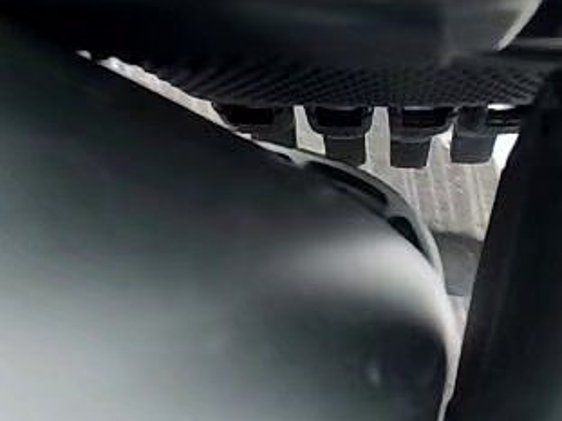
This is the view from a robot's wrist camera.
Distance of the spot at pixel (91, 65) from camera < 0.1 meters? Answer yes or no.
yes

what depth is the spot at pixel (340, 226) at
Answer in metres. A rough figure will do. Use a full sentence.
The distance from the camera to the spot at pixel (340, 226) is 0.08 meters.

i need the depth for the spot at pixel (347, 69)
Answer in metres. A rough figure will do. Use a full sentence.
The picture puts the spot at pixel (347, 69) at a depth of 0.07 meters.

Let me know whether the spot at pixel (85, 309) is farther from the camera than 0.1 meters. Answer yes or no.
no

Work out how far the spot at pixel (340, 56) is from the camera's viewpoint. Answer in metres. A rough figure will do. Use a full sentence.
Relative to the camera, the spot at pixel (340, 56) sits at a depth of 0.07 meters.

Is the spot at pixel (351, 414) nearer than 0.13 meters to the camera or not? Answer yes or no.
yes

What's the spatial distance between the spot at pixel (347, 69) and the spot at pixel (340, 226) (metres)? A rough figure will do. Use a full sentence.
Between the spot at pixel (347, 69) and the spot at pixel (340, 226), the distance is 0.02 meters.

